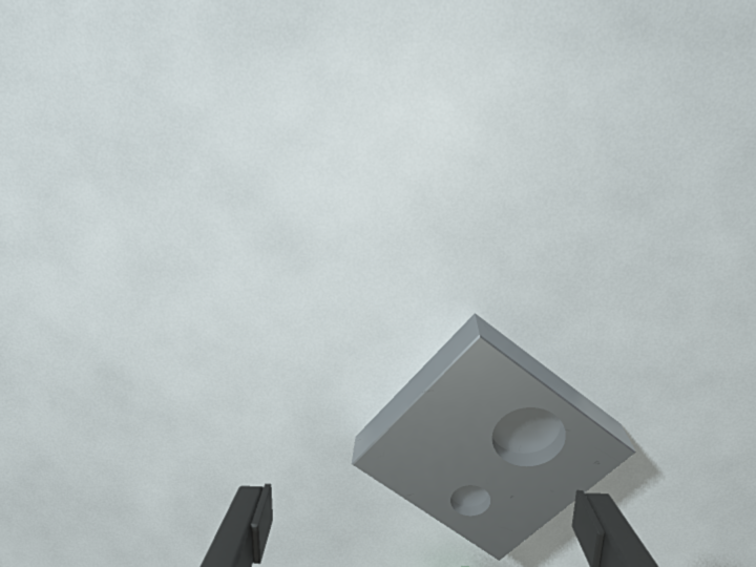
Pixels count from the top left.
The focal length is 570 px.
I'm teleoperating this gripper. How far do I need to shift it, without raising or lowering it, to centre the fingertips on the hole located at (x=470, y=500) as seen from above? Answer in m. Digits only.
0.05
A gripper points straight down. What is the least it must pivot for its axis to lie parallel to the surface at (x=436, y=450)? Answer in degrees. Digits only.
90
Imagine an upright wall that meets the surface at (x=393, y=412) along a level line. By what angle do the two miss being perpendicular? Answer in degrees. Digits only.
90
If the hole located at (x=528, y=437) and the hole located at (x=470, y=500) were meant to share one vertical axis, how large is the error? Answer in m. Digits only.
0.03
